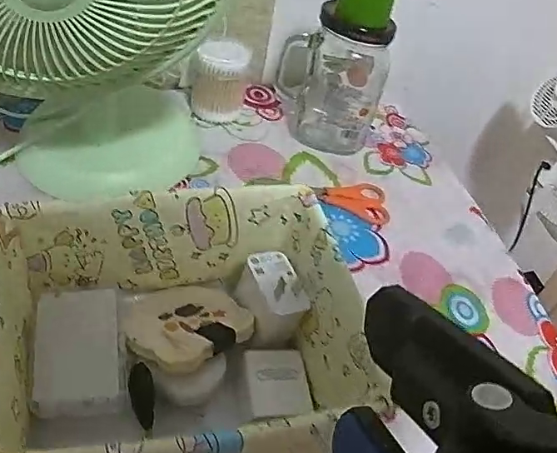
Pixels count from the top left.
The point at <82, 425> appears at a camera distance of 270 mm.
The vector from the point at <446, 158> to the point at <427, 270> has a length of 480 mm.
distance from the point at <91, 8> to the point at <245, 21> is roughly 316 mm
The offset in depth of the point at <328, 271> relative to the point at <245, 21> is -245 mm.
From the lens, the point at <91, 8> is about 250 mm away.
